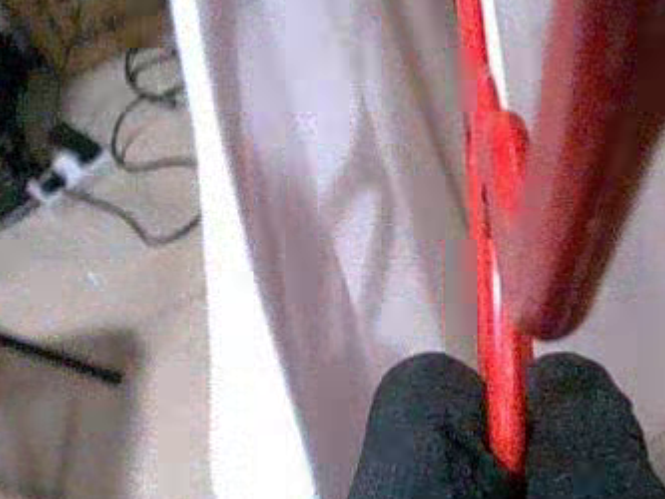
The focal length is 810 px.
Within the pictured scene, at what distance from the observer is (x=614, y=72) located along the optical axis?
0.193ft

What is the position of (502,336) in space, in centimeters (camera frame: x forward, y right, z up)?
(8.4, 1.8, -0.9)

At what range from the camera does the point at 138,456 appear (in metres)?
1.085

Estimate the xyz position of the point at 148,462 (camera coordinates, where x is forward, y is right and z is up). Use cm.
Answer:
(107.5, -23.6, -27.9)

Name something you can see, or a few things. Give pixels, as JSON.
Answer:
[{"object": "red hanger", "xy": [486, 194]}]

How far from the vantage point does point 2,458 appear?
116.0 centimetres

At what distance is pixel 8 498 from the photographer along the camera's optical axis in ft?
3.659

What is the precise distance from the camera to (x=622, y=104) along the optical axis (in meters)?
0.063

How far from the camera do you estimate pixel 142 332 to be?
47.93 inches

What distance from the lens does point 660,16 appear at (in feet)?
0.190

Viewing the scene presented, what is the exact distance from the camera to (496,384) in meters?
0.079
